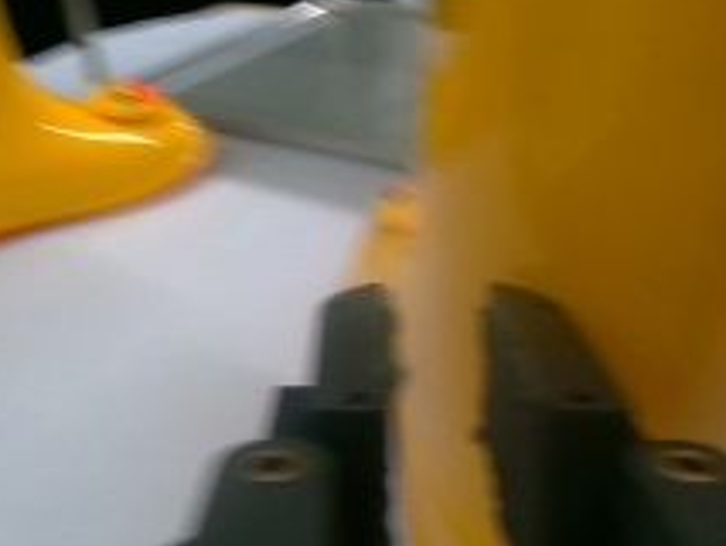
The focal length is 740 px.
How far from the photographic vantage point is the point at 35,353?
0.983ft

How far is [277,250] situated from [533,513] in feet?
0.894

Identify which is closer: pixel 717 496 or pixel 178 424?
pixel 717 496

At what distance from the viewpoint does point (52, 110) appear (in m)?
0.381

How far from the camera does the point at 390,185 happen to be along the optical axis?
0.386 meters

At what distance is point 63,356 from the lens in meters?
0.296

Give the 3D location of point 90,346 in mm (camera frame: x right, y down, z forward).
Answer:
(-110, 30, 300)

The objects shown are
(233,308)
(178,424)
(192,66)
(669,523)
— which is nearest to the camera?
(669,523)

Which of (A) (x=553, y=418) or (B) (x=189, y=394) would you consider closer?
(A) (x=553, y=418)

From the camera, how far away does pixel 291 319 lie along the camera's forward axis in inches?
11.83

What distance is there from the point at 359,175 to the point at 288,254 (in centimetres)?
7.9

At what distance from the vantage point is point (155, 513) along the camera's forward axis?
22.6 centimetres

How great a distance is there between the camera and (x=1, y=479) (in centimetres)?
24.5

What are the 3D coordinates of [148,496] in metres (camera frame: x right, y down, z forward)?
(-0.068, 0.071, 0.232)

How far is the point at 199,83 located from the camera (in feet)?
1.781

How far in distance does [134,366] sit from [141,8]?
1326mm

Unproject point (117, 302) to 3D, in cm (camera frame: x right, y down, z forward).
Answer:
(-10.7, 1.3, 32.4)

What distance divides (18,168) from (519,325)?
1.114 ft

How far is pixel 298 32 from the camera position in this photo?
62.5 cm

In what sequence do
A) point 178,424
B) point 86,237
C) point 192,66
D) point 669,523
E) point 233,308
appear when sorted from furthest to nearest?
point 192,66, point 86,237, point 233,308, point 178,424, point 669,523

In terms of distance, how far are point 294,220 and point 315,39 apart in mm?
285

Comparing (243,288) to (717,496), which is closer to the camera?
(717,496)

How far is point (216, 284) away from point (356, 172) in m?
0.115
